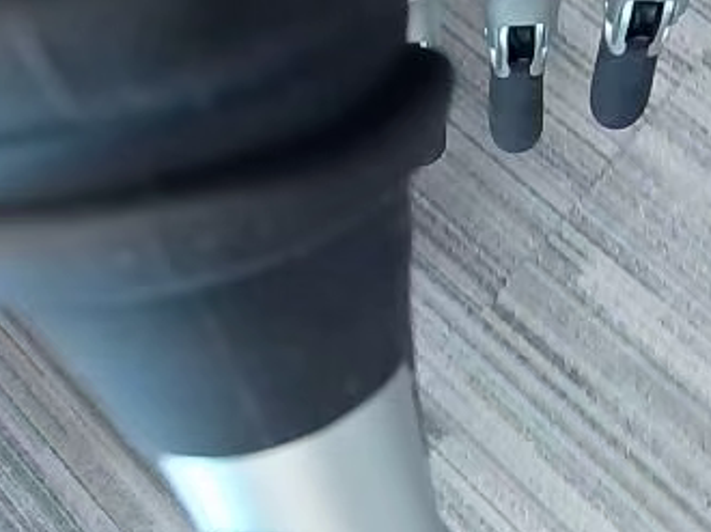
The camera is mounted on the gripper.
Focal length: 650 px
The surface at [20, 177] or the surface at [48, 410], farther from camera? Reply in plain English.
In this photo, of the surface at [20, 177] and the surface at [48, 410], the more distant one is the surface at [48, 410].

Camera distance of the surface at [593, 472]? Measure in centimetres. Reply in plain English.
From the look of it, the surface at [593, 472] is 55.6 cm from the camera.

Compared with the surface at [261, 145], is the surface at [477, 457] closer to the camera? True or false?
False.

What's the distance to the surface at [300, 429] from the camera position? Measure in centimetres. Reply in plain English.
The z-distance from the camera to the surface at [300, 429] is 5.7 cm.

